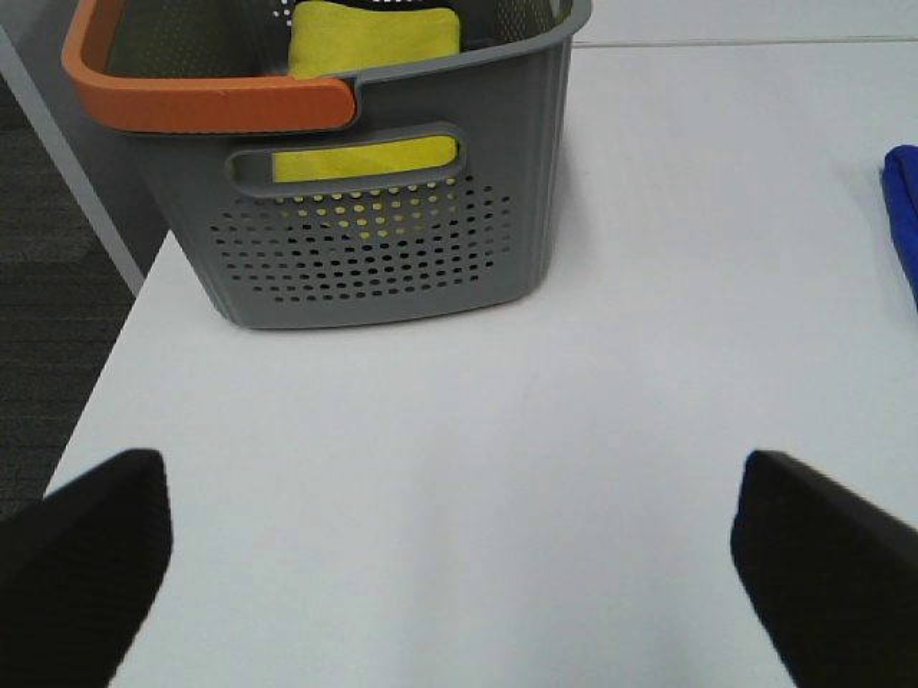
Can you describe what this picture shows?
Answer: A grey plastic basket with an orange handle and something yellow inside stands on a white table, with a blue item at the right edge and dark gripper fingers in the lower corners.
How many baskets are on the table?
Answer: There is one basket.
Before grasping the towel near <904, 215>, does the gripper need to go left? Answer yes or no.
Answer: no
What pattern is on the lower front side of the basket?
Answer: rows of small holes
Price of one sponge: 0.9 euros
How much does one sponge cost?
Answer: 0.9 euros
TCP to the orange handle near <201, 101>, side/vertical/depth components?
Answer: left by 103 mm, up by 50 mm and forward by 208 mm
